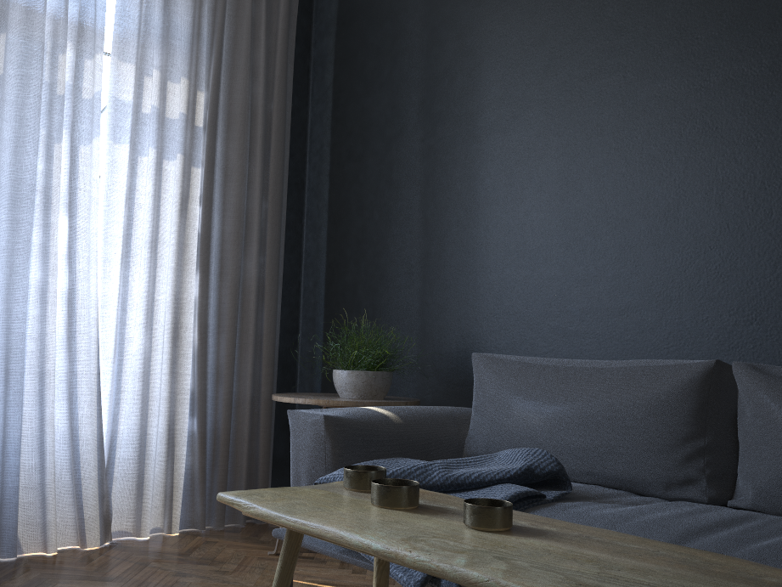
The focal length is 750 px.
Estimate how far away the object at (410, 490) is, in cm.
110.3
